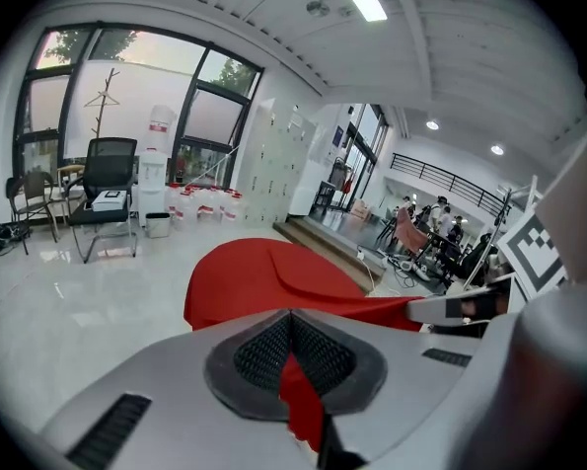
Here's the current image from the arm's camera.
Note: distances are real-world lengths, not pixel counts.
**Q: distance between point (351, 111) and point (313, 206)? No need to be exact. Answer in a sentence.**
Point (351, 111) and point (313, 206) are 2.7 m apart.

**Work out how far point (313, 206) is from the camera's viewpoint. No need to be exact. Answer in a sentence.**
Point (313, 206) appears at a camera distance of 3.5 m.

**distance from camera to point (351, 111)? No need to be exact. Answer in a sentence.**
The estimated depth of point (351, 111) from the camera is 3.0 m.

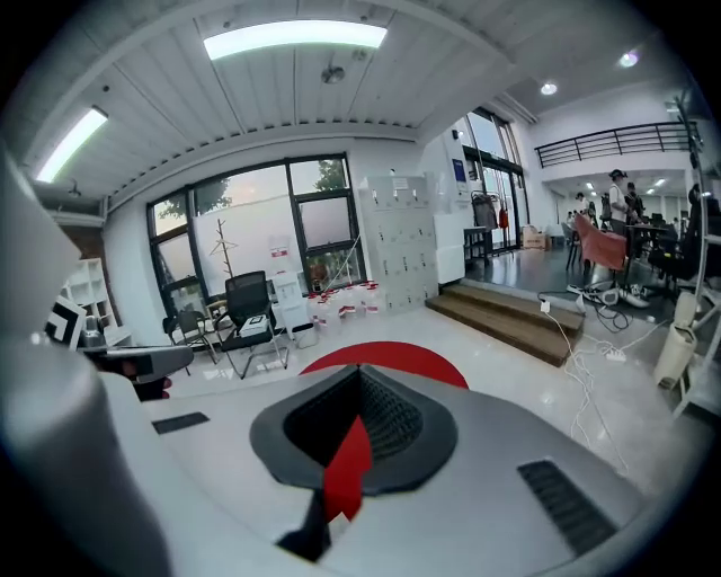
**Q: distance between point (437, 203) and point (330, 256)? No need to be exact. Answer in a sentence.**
Point (437, 203) and point (330, 256) are 1.8 m apart.

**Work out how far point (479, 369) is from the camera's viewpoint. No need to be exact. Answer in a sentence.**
Point (479, 369) appears at a camera distance of 1.1 m.

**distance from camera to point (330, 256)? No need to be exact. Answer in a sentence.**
The estimated depth of point (330, 256) from the camera is 2.6 m.

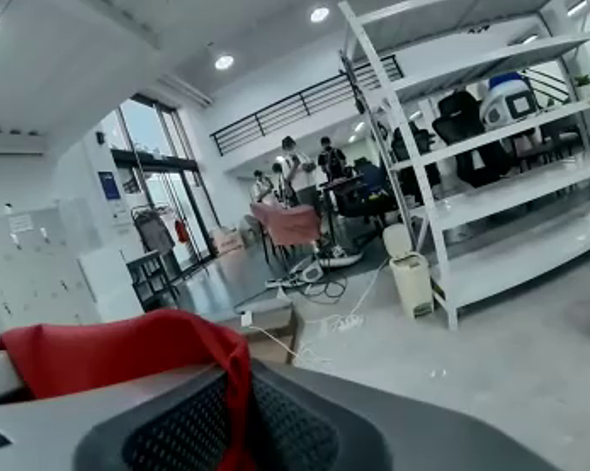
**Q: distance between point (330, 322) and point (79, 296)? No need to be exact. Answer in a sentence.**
Point (330, 322) and point (79, 296) are 2.3 m apart.

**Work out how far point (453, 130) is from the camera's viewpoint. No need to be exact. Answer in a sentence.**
Point (453, 130) appears at a camera distance of 2.0 m.

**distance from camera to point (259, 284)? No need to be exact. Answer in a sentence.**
The estimated depth of point (259, 284) from the camera is 2.7 m.

